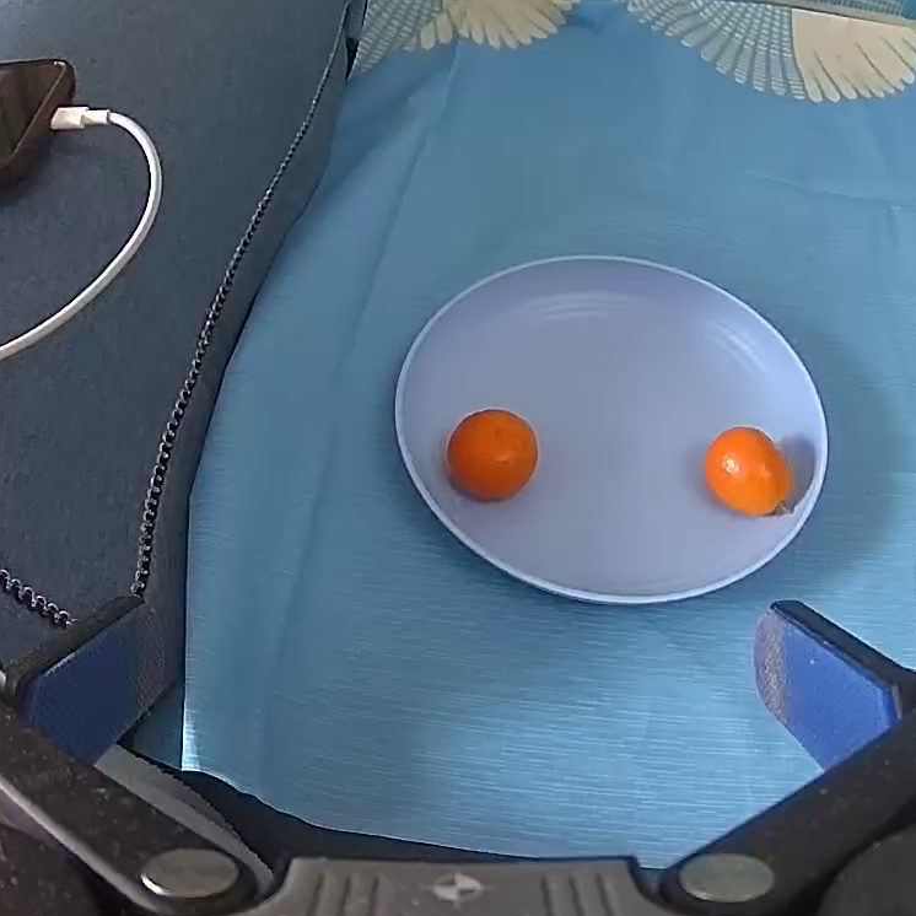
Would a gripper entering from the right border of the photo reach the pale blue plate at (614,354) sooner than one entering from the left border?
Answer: yes
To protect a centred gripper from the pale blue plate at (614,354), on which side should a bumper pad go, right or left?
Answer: right
